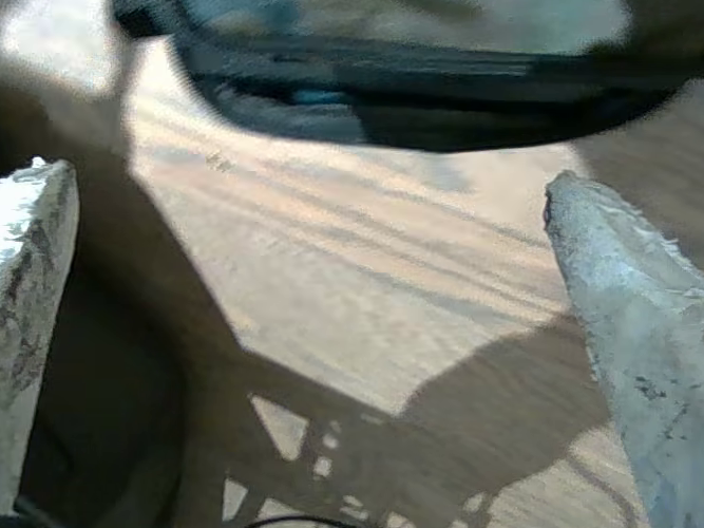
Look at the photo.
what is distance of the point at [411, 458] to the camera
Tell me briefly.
Maybe 24.2 in.
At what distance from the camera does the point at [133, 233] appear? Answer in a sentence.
It's roughly 20.9 in from the lens.
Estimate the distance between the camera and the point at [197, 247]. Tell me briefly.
Looks like 20.7 in.
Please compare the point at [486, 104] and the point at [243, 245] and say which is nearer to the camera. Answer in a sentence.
It's the point at [486, 104].
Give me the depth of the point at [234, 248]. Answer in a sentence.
It's about 20.5 in away.
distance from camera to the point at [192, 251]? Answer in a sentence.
It's roughly 20.8 in from the lens.
